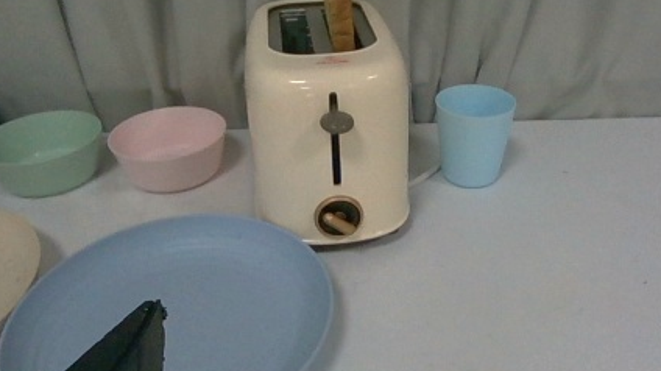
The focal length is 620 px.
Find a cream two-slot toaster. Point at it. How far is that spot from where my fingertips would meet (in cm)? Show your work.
Where the fingertips would meet: at (391, 304), depth ≈ 10.0 cm
Cream two-slot toaster: at (329, 111), depth ≈ 46.2 cm
Ahead = object depth - fingertip depth = 46.2 - 10.0 = 36.2 cm
Right of the fingertips ≈ -1.7 cm
Down from the fingertips ≈ -6.2 cm
Straight-line distance = √(ahead² + right² + down²) = √(36.2² + (-1.7)² + (-6.2)²) = 36.8 cm
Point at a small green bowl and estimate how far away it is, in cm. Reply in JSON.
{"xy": [52, 161], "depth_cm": 59.2}
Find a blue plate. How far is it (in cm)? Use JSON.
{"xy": [245, 293], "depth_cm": 47.9}
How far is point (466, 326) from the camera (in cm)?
45.6
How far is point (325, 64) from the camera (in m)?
0.47
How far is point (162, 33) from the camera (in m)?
0.66
